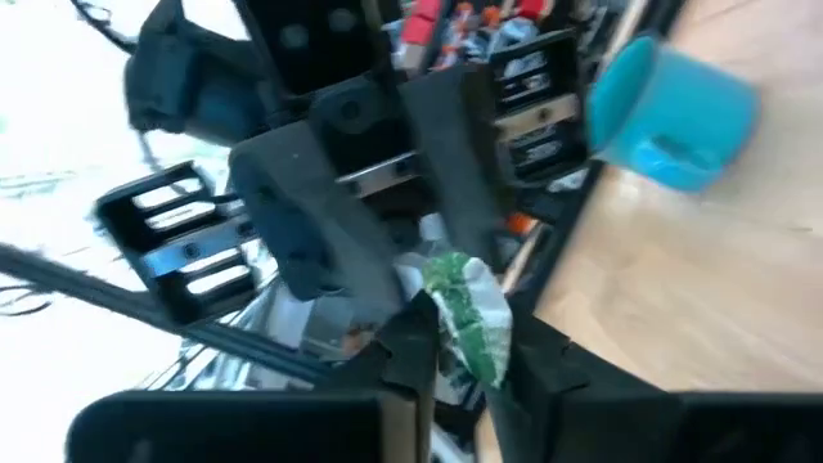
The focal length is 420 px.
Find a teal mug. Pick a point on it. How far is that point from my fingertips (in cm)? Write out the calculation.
Where the fingertips would meet: at (453, 304), depth ~ 10.9 cm
Teal mug: at (670, 108), depth ~ 31.0 cm
Forward = object depth - fingertip depth = 31.0 - 10.9 = 20.1 cm
Right of the fingertips ~ 18.4 cm
Down from the fingertips ~ -11.3 cm
Distance = sqrt(forward**2 + right**2 + down**2) = sqrt(20.1**2 + 18.4**2 + (-11.3)**2) = 29.5 cm
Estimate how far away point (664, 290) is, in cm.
35.0
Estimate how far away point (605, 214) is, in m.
0.502
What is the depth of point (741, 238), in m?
0.290
